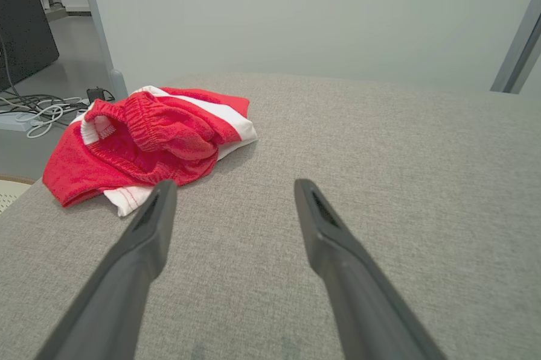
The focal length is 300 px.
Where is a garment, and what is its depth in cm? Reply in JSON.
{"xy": [148, 139], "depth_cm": 21.7}
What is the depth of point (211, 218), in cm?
22.0
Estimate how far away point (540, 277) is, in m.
0.171
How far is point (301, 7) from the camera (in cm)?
64.8
